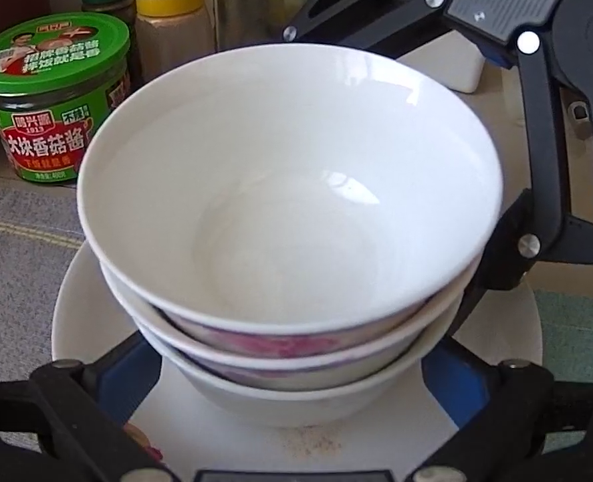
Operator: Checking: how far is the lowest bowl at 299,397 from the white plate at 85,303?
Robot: 11.1 cm
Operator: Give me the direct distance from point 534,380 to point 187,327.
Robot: 7.1 cm
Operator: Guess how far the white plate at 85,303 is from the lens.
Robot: 18.0 cm
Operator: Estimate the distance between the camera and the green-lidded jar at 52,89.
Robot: 24.1 cm
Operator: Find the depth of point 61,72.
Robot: 24.3 cm
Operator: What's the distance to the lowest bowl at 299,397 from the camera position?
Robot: 10.6 cm
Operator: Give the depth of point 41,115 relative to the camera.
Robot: 25.3 cm
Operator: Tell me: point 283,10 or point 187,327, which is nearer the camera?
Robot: Point 187,327
